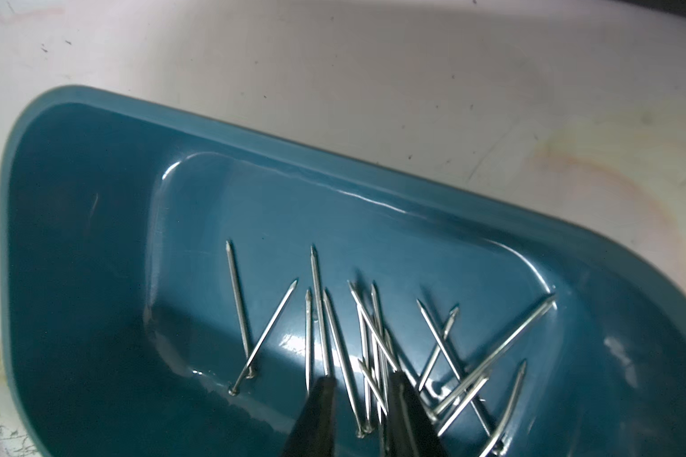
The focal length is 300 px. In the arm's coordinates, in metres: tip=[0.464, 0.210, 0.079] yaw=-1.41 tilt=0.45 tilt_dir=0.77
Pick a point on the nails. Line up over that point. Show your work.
Nails: at (374, 343)
Where the gripper would land: (389, 319)
Error right in the image ~ -0.008 m
Error up in the image ~ -0.012 m
Image right, in the arm's axes = (cos(yaw), sin(yaw)) = (cos(-1.41), sin(-1.41)) = (0.160, -0.987)
Image up, in the arm's axes = (-sin(yaw), cos(yaw)) = (0.987, 0.160)
Move = error right * image right + error up * image up = -0.008 * (0.160, -0.987) + (-0.012) * (0.987, 0.160) = (-0.013, 0.006) m
Goal = tip + move = (0.464, 0.210) + (-0.013, 0.006) = (0.451, 0.216) m
Distance to move = sqrt((-0.013)**2 + 0.006**2) = 0.014 m
Already lined up (within 0.02 m)? 0.014 < 0.02, so yes
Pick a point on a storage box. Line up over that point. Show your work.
Storage box: at (72, 235)
Where the gripper would land: (389, 319)
Error right in the image ~ -0.148 m
Error up in the image ~ 0.037 m
Image right, in the arm's axes = (cos(yaw), sin(yaw)) = (cos(-1.41), sin(-1.41)) = (0.160, -0.987)
Image up, in the arm's axes = (-sin(yaw), cos(yaw)) = (0.987, 0.160)
Move = error right * image right + error up * image up = -0.148 * (0.160, -0.987) + 0.037 * (0.987, 0.160) = (0.013, 0.152) m
Goal = tip + move = (0.464, 0.210) + (0.013, 0.152) = (0.477, 0.362) m
Distance to move = sqrt(0.013**2 + 0.152**2) = 0.153 m
Already lined up (within 0.02 m)? 0.153 >= 0.02, so no
